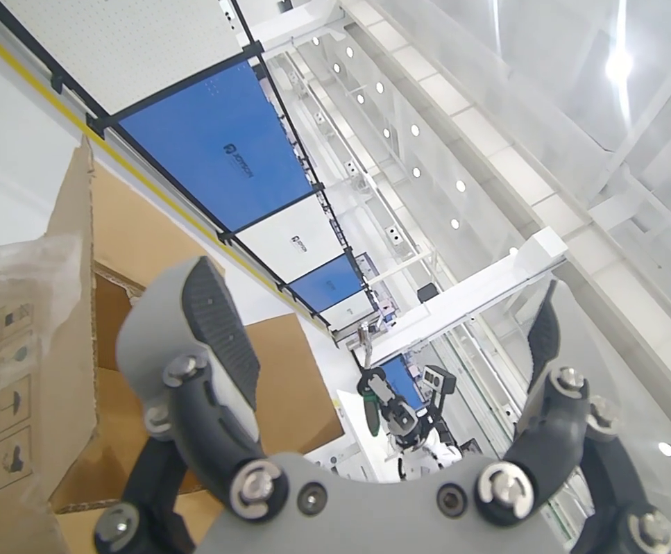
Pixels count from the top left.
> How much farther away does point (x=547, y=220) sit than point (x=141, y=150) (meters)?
Just about 2.42 m.
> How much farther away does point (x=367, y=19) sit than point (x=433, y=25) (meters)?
Just about 0.93 m.
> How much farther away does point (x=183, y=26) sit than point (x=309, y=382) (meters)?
Just about 1.39 m.
